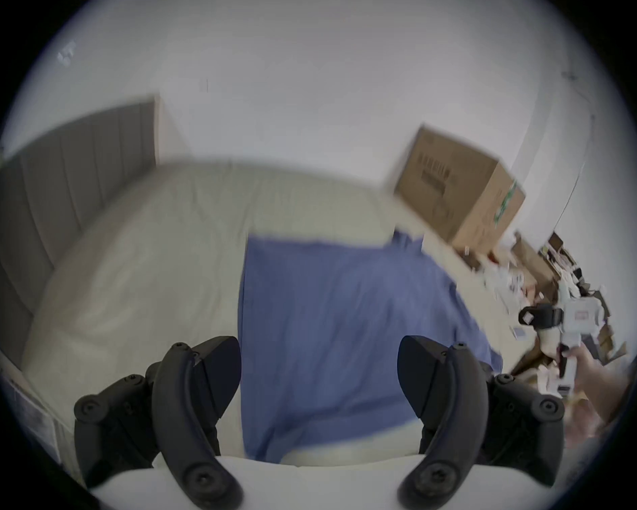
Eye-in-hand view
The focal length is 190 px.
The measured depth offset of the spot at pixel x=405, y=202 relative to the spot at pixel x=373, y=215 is 31.3 centimetres.
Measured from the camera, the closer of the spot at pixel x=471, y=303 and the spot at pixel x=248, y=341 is the spot at pixel x=248, y=341.
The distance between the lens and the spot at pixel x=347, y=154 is 102.9 centimetres.
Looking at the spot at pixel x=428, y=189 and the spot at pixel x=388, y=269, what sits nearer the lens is the spot at pixel x=388, y=269.
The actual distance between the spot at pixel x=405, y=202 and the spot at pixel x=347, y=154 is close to 45.7 centimetres.
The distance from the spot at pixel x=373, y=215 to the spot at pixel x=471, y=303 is 51.6 centimetres.
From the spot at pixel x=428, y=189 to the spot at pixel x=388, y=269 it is 74.1 centimetres.
